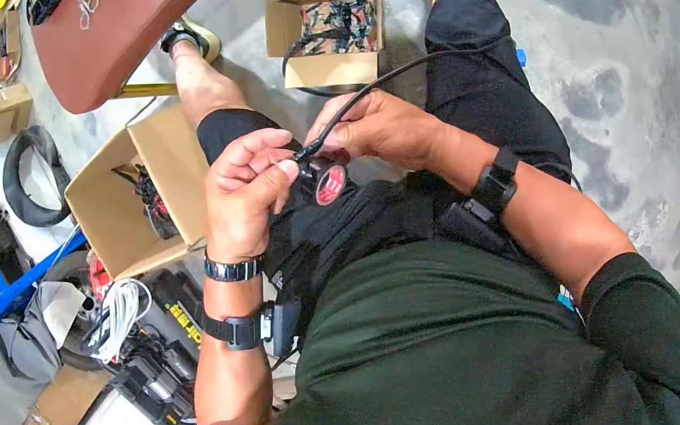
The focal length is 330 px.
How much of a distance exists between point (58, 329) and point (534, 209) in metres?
1.60

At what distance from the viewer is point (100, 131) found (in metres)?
0.96

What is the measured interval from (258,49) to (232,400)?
78.3 centimetres

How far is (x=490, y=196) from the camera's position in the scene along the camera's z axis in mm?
290

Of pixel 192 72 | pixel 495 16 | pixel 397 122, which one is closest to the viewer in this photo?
pixel 397 122

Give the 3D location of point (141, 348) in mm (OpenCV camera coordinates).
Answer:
(-645, 429, 851)

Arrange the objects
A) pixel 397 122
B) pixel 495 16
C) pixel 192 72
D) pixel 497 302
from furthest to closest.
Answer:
1. pixel 192 72
2. pixel 495 16
3. pixel 397 122
4. pixel 497 302

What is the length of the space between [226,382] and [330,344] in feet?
0.42

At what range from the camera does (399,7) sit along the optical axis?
635 millimetres

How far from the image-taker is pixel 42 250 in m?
0.99

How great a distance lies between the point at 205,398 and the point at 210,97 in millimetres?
512

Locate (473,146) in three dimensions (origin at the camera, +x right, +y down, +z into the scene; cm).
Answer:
(12.8, -6.5, 29.2)

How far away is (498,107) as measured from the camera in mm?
347

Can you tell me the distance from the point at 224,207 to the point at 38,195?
149.8 cm

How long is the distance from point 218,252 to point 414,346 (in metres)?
0.19

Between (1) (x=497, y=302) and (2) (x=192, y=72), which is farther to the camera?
(2) (x=192, y=72)

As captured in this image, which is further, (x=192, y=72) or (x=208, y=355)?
(x=192, y=72)

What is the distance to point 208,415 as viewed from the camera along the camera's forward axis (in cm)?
28.8

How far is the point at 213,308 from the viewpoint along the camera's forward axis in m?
0.30

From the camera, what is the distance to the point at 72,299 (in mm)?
1029

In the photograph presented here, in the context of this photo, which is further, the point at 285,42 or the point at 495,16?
the point at 285,42

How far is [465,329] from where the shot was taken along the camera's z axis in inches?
9.02

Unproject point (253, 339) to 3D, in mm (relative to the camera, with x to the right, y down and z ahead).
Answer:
(-90, 131, 313)
